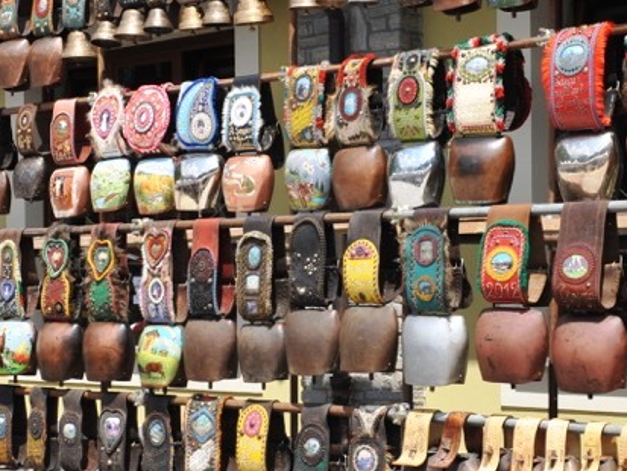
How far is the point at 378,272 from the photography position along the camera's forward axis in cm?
638

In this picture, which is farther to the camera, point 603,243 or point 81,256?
point 81,256

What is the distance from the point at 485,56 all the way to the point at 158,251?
2.10m

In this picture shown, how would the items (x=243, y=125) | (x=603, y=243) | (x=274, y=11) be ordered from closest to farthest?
1. (x=603, y=243)
2. (x=243, y=125)
3. (x=274, y=11)

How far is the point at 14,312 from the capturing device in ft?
26.2

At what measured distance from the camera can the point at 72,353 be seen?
7.65 meters

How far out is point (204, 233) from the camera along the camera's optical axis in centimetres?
704

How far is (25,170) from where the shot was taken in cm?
813

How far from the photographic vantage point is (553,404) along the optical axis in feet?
21.4

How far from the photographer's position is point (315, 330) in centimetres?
656

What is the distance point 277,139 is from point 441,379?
1.74 metres

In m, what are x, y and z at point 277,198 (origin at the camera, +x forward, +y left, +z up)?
(9.12, 0.24, 0.24)

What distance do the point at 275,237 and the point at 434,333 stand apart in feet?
3.55

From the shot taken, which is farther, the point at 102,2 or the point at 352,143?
the point at 102,2

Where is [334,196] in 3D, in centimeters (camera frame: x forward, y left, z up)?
(676, -10, 19)

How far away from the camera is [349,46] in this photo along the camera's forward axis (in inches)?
337

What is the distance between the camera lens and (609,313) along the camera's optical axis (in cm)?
572

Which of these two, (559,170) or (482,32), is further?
(482,32)

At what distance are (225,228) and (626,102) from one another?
2214 millimetres

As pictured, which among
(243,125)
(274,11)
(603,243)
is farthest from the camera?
(274,11)

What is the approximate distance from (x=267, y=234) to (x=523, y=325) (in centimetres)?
146

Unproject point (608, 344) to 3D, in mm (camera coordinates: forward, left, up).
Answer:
(5606, -1168, -432)

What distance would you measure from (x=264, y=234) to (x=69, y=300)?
1.45m
